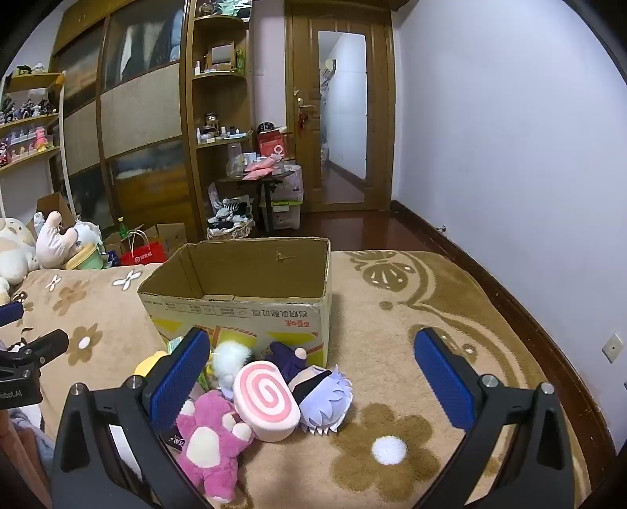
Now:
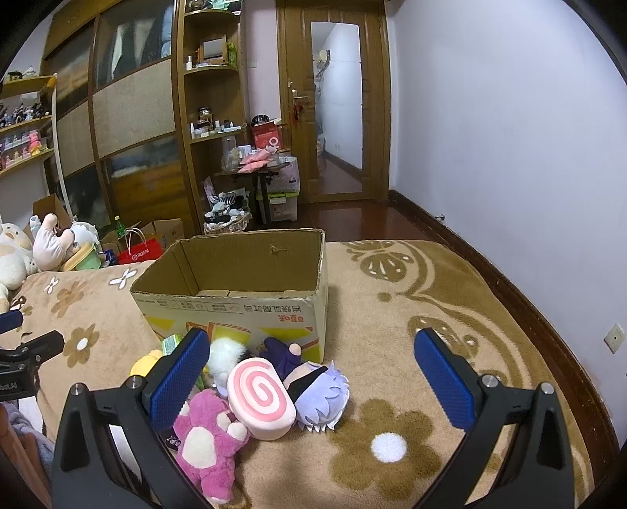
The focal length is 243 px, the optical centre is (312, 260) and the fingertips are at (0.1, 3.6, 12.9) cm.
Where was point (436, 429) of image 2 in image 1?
[435, 433]
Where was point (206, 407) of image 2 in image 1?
[212, 407]
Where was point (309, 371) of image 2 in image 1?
[314, 375]
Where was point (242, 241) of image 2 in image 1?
[249, 247]
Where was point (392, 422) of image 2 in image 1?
[393, 425]
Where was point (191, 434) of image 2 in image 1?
[195, 434]
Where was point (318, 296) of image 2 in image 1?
[324, 303]
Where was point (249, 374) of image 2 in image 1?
[255, 376]
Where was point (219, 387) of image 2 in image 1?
[224, 388]
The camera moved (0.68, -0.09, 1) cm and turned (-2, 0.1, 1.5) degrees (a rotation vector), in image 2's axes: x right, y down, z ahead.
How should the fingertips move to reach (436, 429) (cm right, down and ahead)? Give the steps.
Same point in image 1: (435, 433)
Lens distortion: too large to triangulate
Estimated depth: about 18.3 cm
Right of the camera: about 13.0 cm
Down from the camera: about 17.8 cm
Offset = (right, down, depth) - fingertips = (13.0, 17.8, 18.3) - (0.1, 3.6, 12.9) = (12.9, 14.2, 5.4) cm
If I closed now, would that point be between the fingertips? no
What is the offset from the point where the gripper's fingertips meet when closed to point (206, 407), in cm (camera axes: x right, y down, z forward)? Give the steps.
Same point in image 1: (212, 407)
Lens distortion: too large to triangulate
Estimated depth: about 18.4 cm
Right of the camera: about -10.1 cm
Down from the camera: about 14.1 cm
Offset = (right, down, depth) - fingertips = (-10.1, 14.1, 18.4) - (0.1, 3.6, 12.9) = (-10.2, 10.5, 5.5) cm
If I closed now, would that point be between the fingertips? no
